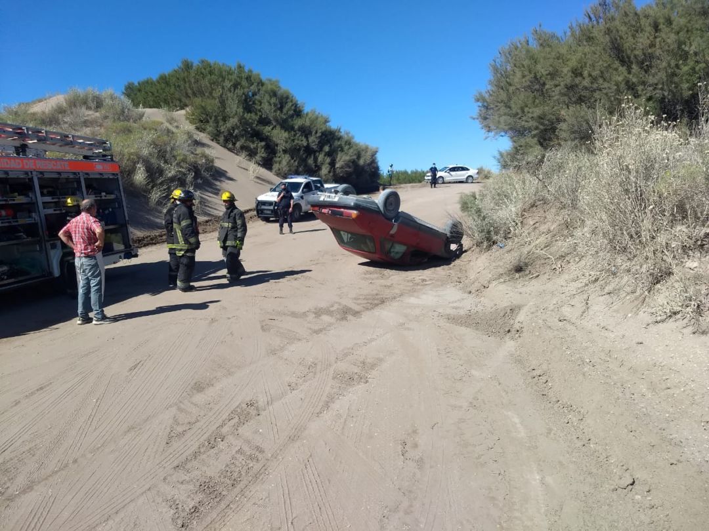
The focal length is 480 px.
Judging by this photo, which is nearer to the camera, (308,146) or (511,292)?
(511,292)

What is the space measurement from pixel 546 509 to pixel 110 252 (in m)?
9.24

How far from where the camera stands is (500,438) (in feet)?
12.9

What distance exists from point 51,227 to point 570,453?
896 centimetres

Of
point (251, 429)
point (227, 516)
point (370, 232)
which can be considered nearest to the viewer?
point (227, 516)

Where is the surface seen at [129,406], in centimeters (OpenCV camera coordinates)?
(-211, 133, 448)

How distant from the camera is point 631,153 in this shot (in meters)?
5.96

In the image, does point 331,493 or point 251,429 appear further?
point 251,429

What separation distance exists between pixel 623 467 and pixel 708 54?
444 inches

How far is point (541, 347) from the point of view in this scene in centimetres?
542

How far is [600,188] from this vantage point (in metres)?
6.25

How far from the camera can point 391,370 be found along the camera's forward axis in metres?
5.26

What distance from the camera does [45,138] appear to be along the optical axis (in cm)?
868

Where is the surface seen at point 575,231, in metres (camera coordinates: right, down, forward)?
(3.39, -0.53, 7.32)

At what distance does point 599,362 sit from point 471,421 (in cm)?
148

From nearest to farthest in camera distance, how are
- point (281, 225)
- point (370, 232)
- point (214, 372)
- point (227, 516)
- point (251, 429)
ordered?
point (227, 516), point (251, 429), point (214, 372), point (370, 232), point (281, 225)

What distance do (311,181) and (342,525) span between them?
794 inches

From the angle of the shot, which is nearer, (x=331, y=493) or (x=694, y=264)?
(x=331, y=493)

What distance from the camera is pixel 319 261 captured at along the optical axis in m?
11.8

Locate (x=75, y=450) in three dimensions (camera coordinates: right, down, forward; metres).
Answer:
(-2.22, 1.48, 3.80)

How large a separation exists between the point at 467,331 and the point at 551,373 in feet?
5.44

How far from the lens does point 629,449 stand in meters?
3.54

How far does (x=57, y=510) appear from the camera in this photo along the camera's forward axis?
318 cm
